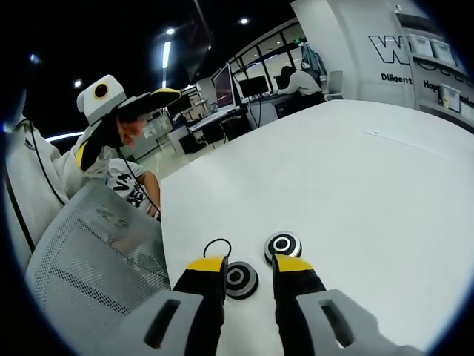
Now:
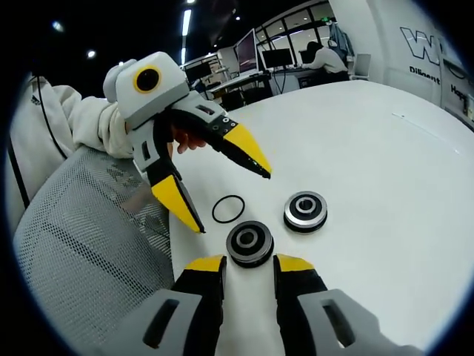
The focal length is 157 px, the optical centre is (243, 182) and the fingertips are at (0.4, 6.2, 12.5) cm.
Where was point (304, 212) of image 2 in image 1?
[280, 250]
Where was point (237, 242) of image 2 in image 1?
[227, 280]
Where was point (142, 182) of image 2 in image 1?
[132, 224]
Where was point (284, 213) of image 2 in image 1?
[264, 253]
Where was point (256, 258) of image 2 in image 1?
[244, 291]
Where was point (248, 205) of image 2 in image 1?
[234, 246]
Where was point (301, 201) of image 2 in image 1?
[278, 241]
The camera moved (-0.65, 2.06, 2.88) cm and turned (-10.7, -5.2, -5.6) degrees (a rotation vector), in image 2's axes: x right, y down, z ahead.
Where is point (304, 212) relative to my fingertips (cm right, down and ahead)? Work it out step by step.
Same point in image 1: (280, 250)
Lens distortion: small
With the camera's turn undone = (280, 250) rotated by (10.7, 5.2, 5.6) degrees = (287, 222)
Disparity in x = 287 − 304 = -17 px
Pixels from centre = 287 − 243 = 44 px
Depth = (focal length × move right − pixels from centre × move ahead) / disparity = (157 × (-0.65) − 44 × 2.88) / (-17) = (-102.05 − 126.72) / (-17) = -228.77 / (-17) = 13.5 cm
Right of the camera ≈ 5.5 cm
Down from the camera ≈ 2.8 cm
Offset = (right, down, depth) − fingertips = (5.5, 2.8, 13.5) − (0.4, 6.2, 12.5) = (5.1, -3.4, 1.0) cm
Is that point where the fingertips would close? no
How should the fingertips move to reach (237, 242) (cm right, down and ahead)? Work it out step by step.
Same point in image 1: (227, 280)
Lens distortion: too large to triangulate
Depth ≈ 13.1 cm
Right of the camera ≈ -0.6 cm
Down from the camera ≈ 5.2 cm
Offset = (right, down, depth) − fingertips = (-0.6, 5.2, 13.1) − (0.4, 6.2, 12.5) = (-1.0, -1.0, 0.6) cm
Is that point where the fingertips would close? maybe
